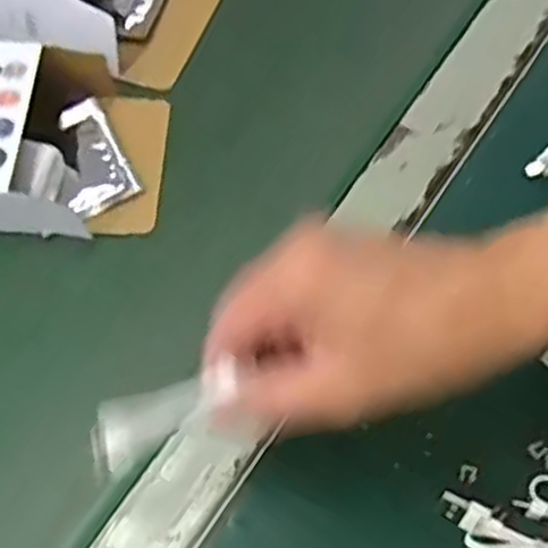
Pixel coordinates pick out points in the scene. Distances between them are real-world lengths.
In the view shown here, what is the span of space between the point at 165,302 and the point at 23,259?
106 millimetres

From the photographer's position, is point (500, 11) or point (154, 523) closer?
point (154, 523)

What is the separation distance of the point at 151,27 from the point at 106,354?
21.4 centimetres

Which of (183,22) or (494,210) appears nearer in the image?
(494,210)

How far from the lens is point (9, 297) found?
52.2cm

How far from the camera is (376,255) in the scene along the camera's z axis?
30.4cm

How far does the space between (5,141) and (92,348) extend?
178 millimetres

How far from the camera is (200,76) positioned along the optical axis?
0.572m

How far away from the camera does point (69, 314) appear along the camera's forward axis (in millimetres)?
542

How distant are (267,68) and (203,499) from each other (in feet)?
1.147

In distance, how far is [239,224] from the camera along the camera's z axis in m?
0.600

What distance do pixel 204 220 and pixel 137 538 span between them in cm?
27.5

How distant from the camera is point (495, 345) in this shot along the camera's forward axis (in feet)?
0.912

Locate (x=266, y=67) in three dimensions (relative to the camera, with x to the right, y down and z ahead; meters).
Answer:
(-0.008, -0.146, 0.608)

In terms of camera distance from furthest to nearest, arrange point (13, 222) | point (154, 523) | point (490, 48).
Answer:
point (490, 48) > point (13, 222) > point (154, 523)

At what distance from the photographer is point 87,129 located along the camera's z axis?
0.472 metres

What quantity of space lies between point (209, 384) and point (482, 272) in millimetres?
115

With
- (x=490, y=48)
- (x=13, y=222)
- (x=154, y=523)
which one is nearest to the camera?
(x=154, y=523)

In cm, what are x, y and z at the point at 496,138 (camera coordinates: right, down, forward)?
(12.2, -7.1, 46.6)

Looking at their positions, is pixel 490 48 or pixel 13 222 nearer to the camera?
pixel 13 222

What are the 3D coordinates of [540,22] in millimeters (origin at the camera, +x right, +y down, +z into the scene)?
(155, -144, 510)

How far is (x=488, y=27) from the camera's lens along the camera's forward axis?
1.680 feet

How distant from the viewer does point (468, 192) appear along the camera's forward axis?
1.476 feet
